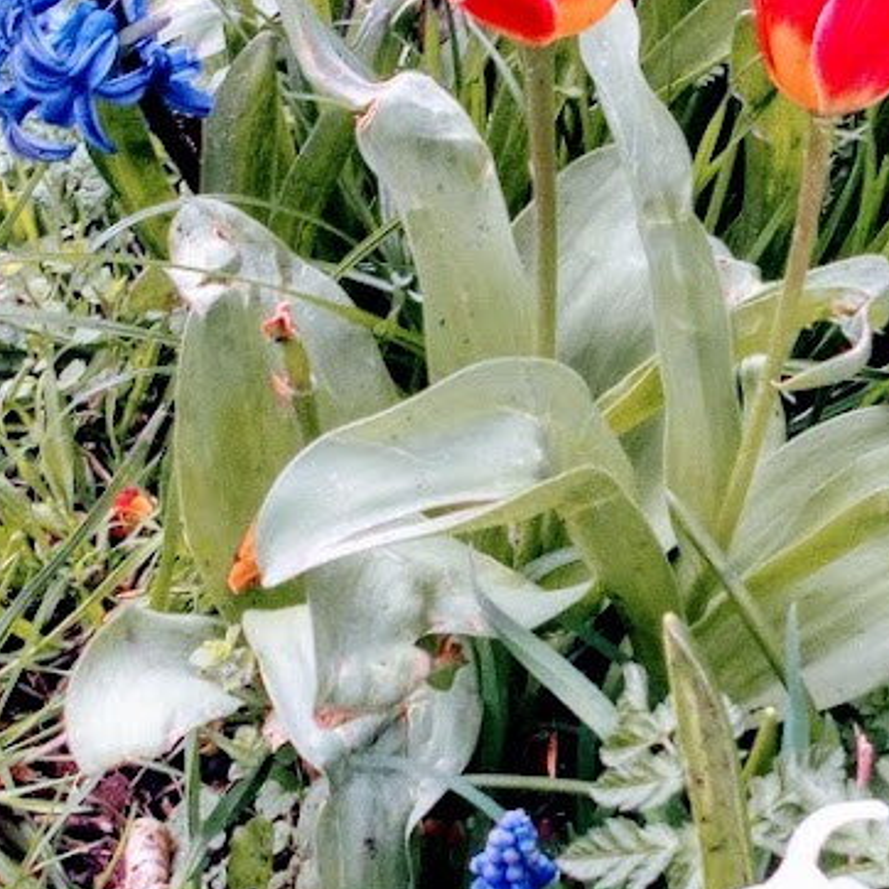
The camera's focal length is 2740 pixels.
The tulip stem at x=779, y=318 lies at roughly 23.8 in from the camera.
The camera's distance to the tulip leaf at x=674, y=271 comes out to 23.9 in.
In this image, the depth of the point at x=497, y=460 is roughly 23.7 in.
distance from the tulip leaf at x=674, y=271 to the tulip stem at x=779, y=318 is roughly 1.0 in
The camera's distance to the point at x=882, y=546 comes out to 24.9 in.
